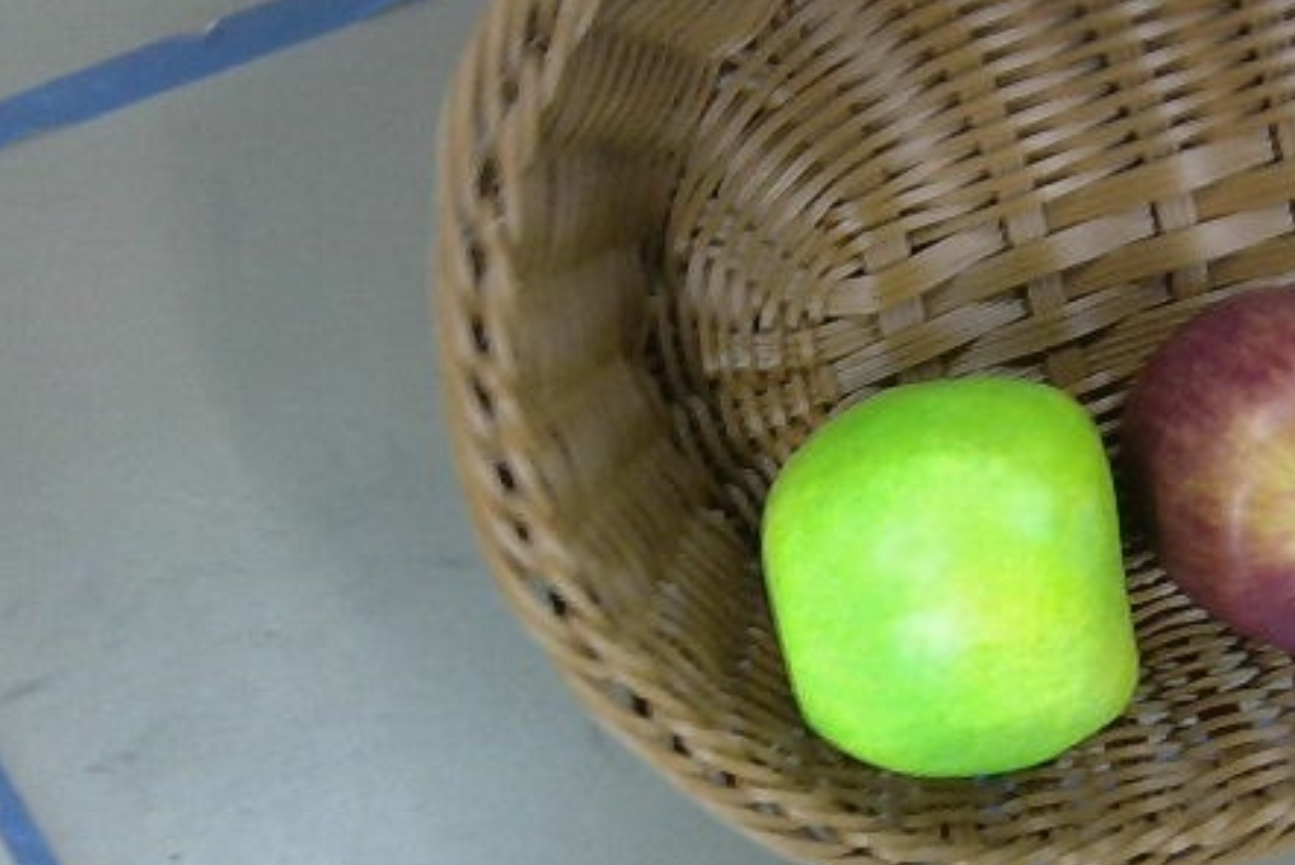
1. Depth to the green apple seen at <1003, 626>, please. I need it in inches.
10.5 inches
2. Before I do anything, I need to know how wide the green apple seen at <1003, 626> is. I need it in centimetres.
7.1 centimetres
